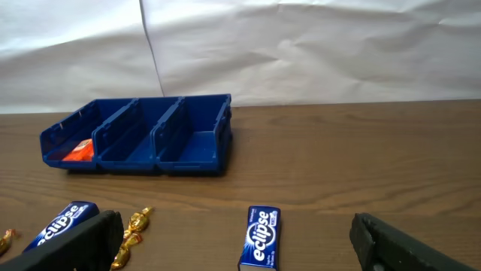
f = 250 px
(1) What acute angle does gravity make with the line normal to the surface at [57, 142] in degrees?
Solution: 88
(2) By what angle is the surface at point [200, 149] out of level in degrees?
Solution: 1
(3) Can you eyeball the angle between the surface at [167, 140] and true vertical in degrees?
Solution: 6
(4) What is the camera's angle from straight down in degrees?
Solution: 60
